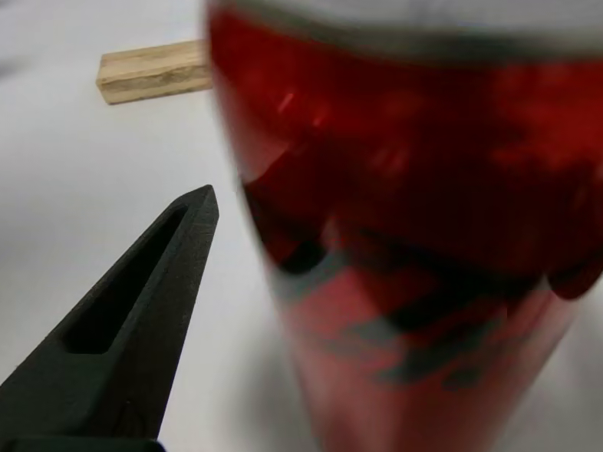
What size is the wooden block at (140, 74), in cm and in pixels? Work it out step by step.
True size ≈ 6.4 cm
Edge pixels: (96, 81), (207, 64)
Size in the image = √((207 − 96)² + (81 − 64)²) = 112 px
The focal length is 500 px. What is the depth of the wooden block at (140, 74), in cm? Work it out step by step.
Distance = focal length × true size / size in the image = 500 × 6.4 / 112 = 28.6 cm
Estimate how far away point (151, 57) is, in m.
0.302
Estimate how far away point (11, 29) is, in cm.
36.3
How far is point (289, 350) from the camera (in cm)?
20.8
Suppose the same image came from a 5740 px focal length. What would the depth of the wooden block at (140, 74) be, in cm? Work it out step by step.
Distance = focal length × true size / size in the image = 5740 × 6.4 / 112 = 328.0 cm
